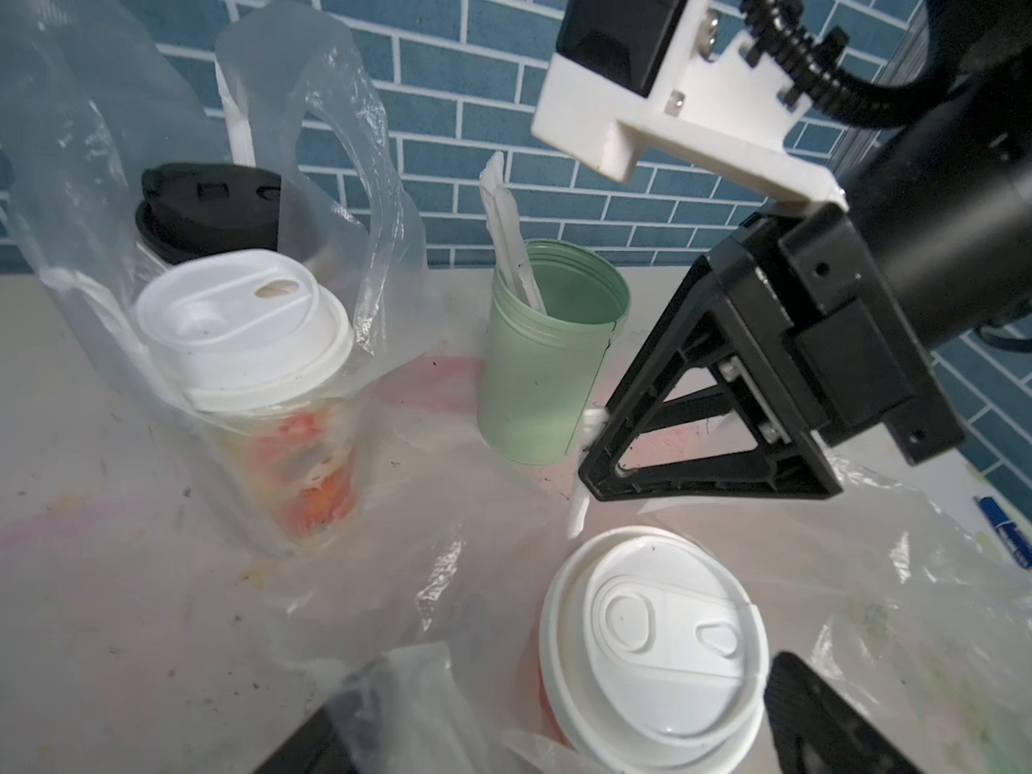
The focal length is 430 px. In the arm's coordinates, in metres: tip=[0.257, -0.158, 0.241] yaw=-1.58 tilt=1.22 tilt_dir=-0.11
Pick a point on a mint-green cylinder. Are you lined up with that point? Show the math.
Mint-green cylinder: at (545, 355)
Going straight down, the gripper lands at: (476, 772)
Gap right in the picture ≈ 0.003 m
Gap up in the picture ≈ 0.220 m
Picture right, in the arm's axes = (cos(yaw), sin(yaw)) = (cos(-1.58), sin(-1.58)) = (-0.009, -1.000)
Picture up, in the arm's axes = (-sin(yaw), cos(yaw)) = (1.000, -0.009)
Move = gap right × picture right + gap up × picture up = 0.003 × (-0.009, -1.000) + 0.220 × (1.000, -0.009) = (0.220, -0.005) m
Target = tip + move = (0.257, -0.158) + (0.220, -0.005) = (0.477, -0.163) m
Distance to move = √(0.220² + (-0.005)²) = 0.220 m
Lined up (within 0.02 m)? 0.220 ≥ 0.02, so no
